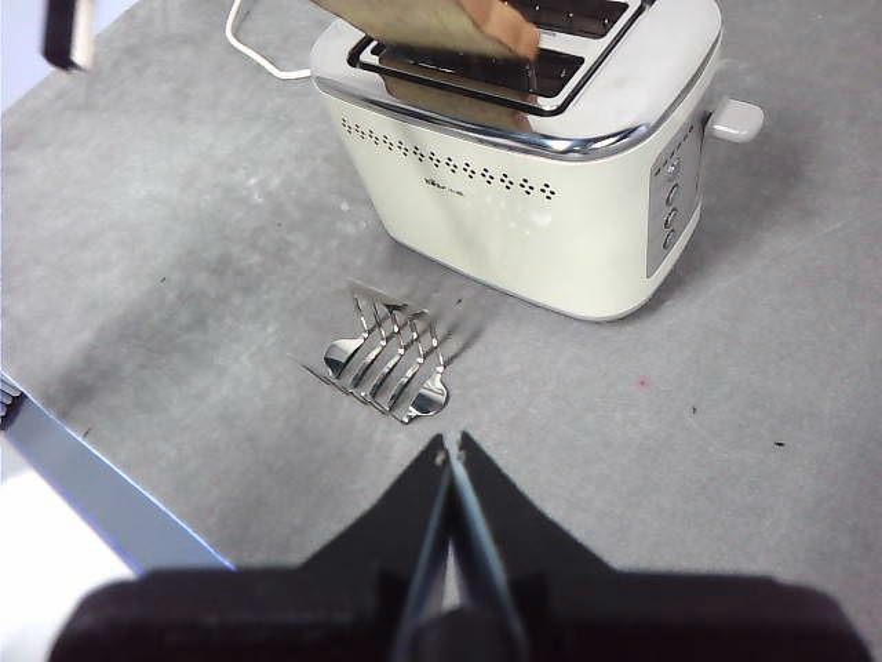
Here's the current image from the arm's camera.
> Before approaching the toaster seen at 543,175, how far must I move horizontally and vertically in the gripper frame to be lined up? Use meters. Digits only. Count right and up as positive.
0.05, 0.03
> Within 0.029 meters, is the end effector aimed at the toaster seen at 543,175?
no
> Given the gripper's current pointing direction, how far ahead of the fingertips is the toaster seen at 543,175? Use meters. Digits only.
0.25
